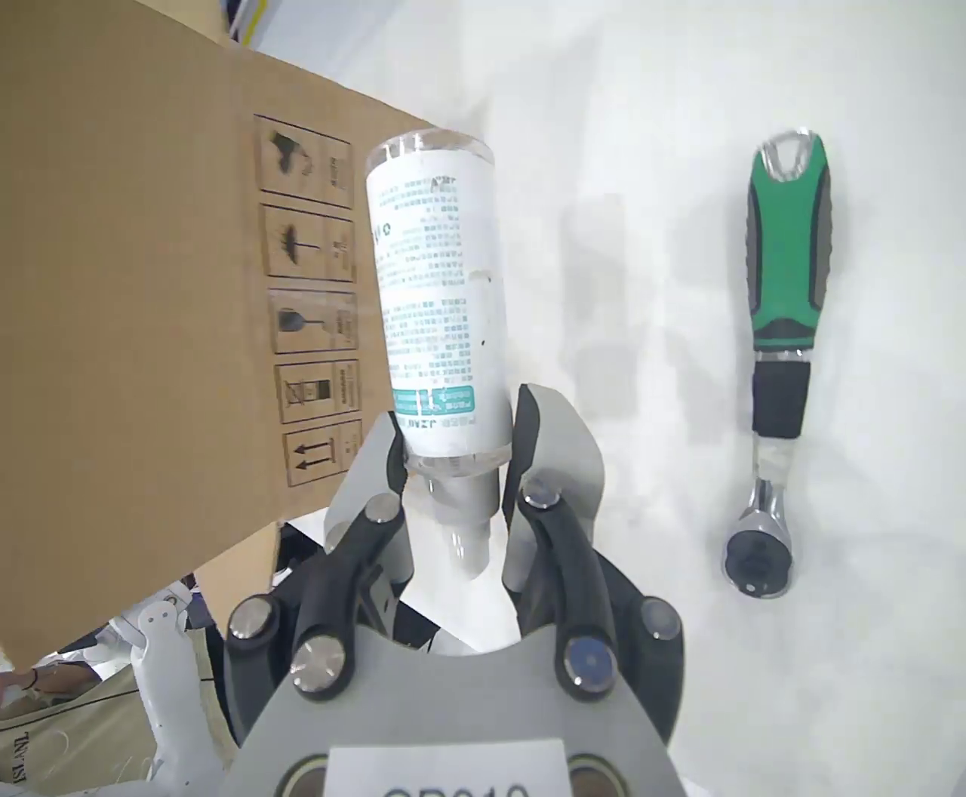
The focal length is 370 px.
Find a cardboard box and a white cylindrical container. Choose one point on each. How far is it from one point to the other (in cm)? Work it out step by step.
Cardboard box: at (196, 380), depth ≈ 16.1 cm
White cylindrical container: at (427, 181), depth ≈ 9.1 cm
Offset across the image ≈ 12.4 cm
Depth offset = 16.1 - 9.1 = 7.0 cm
Distance = sqrt(offset across the image^2 + depth offset^2) = sqrt(12.4^2 + 7.0^2) = 14.2 cm
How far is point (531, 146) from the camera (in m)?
0.226
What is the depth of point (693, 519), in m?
0.200
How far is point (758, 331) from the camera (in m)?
0.151
